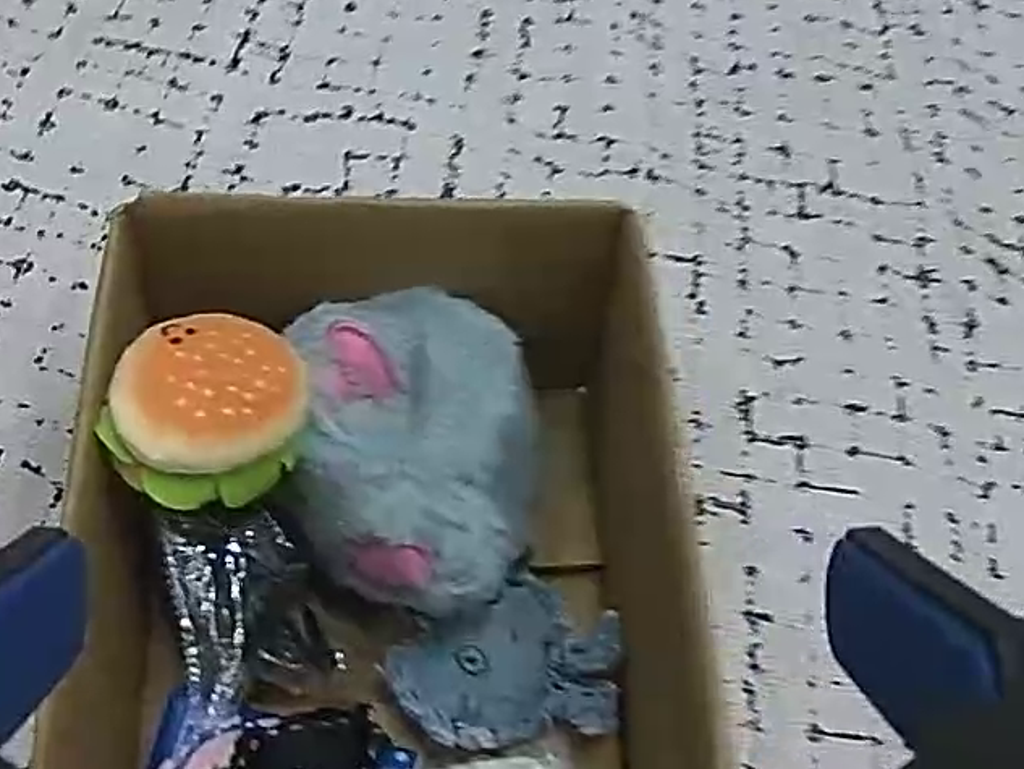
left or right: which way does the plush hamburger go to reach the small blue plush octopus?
right
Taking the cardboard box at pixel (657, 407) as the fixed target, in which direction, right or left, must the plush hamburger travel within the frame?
right
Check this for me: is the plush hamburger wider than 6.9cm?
no
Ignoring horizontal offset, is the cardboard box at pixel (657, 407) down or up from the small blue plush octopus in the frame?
up
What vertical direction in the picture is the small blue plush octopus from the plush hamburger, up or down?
down
